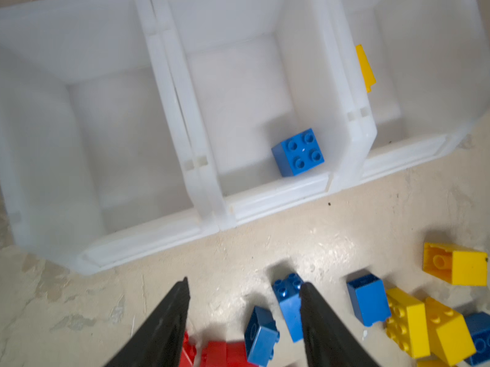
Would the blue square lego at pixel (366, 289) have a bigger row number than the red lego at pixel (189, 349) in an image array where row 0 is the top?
No.
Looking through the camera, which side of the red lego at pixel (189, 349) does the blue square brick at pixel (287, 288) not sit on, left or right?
Left.
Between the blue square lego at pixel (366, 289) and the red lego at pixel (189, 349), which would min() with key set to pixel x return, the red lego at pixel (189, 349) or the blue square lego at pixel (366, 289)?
The red lego.
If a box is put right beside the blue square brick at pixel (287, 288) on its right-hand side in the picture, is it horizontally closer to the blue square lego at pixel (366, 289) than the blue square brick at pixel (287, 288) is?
Yes.
